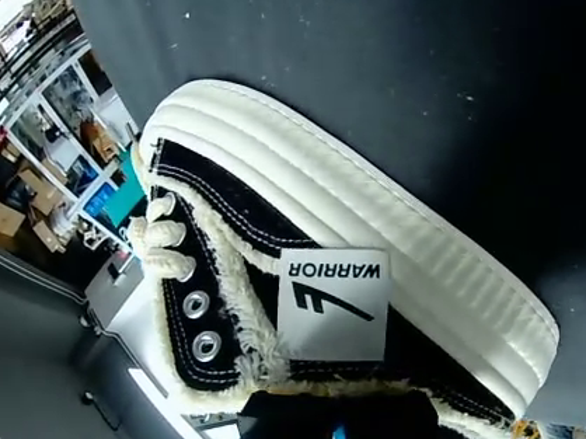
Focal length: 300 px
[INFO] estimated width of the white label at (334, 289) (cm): 3
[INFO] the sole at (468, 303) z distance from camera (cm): 7
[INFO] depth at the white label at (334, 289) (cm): 8
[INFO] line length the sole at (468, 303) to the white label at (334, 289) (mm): 38
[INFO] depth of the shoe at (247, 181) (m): 0.10
